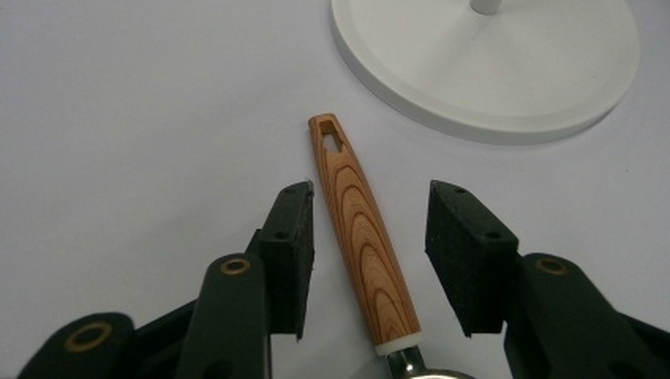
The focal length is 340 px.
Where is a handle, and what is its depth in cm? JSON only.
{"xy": [359, 237], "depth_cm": 15.0}
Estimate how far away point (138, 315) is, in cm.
14.8
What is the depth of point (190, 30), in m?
0.221
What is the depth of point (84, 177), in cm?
17.4
